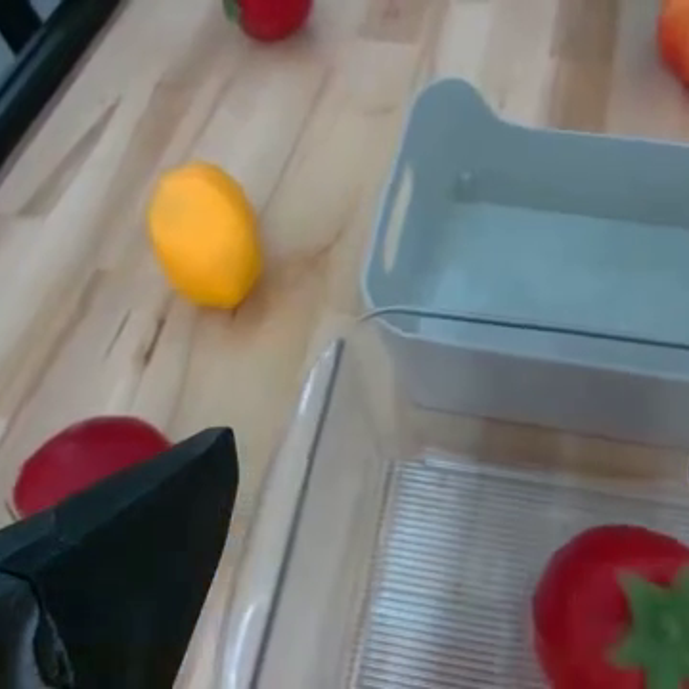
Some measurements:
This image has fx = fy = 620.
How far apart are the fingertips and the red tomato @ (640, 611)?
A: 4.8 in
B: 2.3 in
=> A
